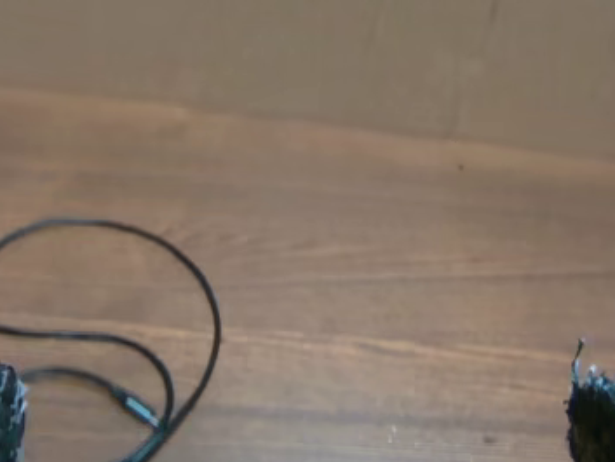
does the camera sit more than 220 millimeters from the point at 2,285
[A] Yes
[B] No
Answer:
A
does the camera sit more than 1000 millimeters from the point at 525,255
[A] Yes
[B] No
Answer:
B
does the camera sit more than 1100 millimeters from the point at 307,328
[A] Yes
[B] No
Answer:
B
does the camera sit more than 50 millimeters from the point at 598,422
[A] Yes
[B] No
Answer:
A
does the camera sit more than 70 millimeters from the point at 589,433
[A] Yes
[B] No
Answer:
A
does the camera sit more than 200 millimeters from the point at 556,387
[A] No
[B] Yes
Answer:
B
